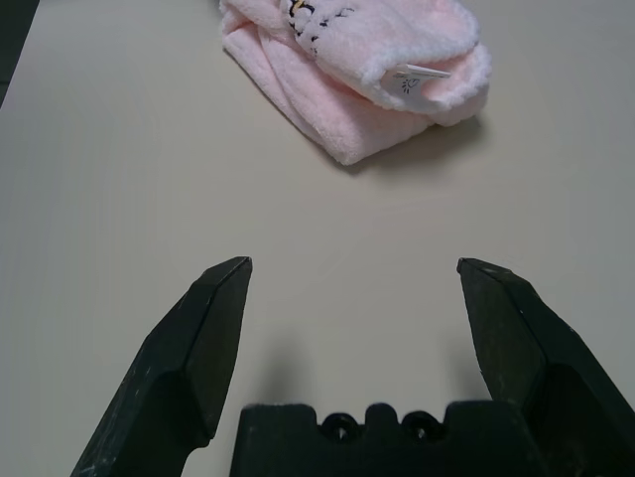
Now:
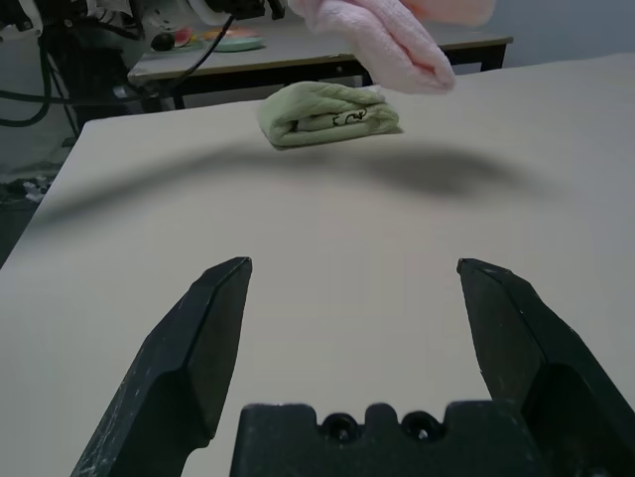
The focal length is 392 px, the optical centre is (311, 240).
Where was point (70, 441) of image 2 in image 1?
[141, 158]
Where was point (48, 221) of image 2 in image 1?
out of view
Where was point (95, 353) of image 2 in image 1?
[151, 97]
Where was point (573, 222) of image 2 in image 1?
[621, 63]
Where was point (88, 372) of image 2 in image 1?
[147, 111]
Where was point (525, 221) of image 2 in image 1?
[572, 54]
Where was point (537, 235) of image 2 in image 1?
[579, 69]
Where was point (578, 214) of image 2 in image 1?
[629, 56]
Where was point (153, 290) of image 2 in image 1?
[199, 53]
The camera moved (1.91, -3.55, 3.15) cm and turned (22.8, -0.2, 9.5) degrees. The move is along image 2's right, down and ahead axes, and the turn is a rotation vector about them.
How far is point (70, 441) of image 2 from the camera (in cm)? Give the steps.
Match in image 1: (141, 158)
Lens distortion: small
Without the rotation = (141, 158) rotated by (-22.8, 0.2, -9.5) degrees = (143, 345)
Shift in y = 345 - 441 = -96 px
Pixels from centre = 345 - 240 = 105 px
Depth = (focal length · move down - pixels from centre · move ahead) / shift = (392 · (-3.55) - 105 · 3.15) / (-96) = (-1391.6 - 330.75) / (-96) = -1722.35 / (-96) = 17.9 cm
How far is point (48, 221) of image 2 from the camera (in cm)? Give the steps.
Match in image 1: out of view, so can't triangulate
Depth by eye ≈ 34.3 cm
